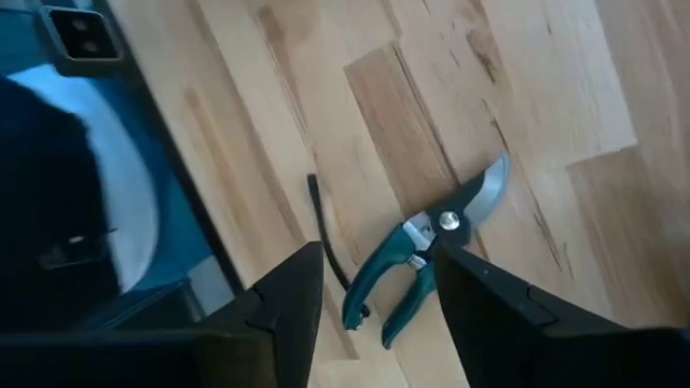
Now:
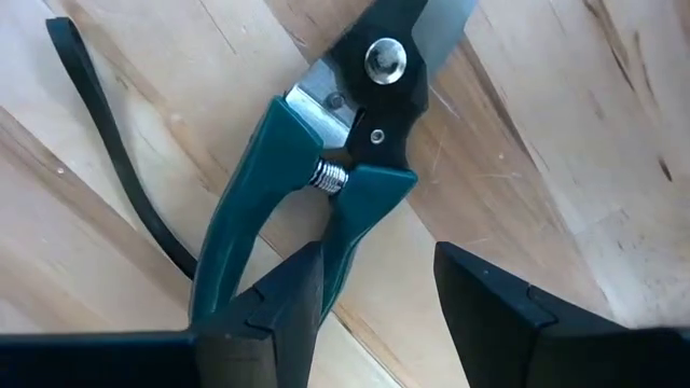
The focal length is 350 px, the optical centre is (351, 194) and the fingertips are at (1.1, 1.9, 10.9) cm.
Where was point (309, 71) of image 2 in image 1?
[415, 215]
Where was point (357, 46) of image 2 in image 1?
[437, 211]
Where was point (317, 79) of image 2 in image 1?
[418, 219]
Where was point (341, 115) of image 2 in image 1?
[427, 236]
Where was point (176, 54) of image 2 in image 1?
[346, 187]
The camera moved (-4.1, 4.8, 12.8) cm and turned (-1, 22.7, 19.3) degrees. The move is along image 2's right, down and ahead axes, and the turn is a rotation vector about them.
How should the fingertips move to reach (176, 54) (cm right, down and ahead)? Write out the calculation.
Match in image 1: (346, 187)
Lens distortion: small
With the camera's turn undone = (346, 187) rotated by (1, -22.7, -19.3) degrees = (198, 207)
Disparity in y = 207 - 54 = 153 px
Pixels from centre = 207 - 194 = 13 px
Depth = (focal length * move down - pixels from centre * move ahead) / disparity = (350 * 4.8 - 13 * 12.8) / 153 = (1680 - 166.4) / 153 = 1513.6 / 153 = 9.9 cm
Right of the camera = (x - centre x) * depth / focal length = (176 - 351) * 9.9 / 350 = -5.0 cm
Down from the camera = (y - centre y) * depth / focal length = (54 - 194) * 9.9 / 350 = -4.0 cm
From the fingertips = (right, down, depth) - fingertips = (-5.0, -4.0, 9.9) - (1.1, 1.9, 10.9) = (-6.1, -5.9, -1.0) cm
Is that point where the fingertips would close? no
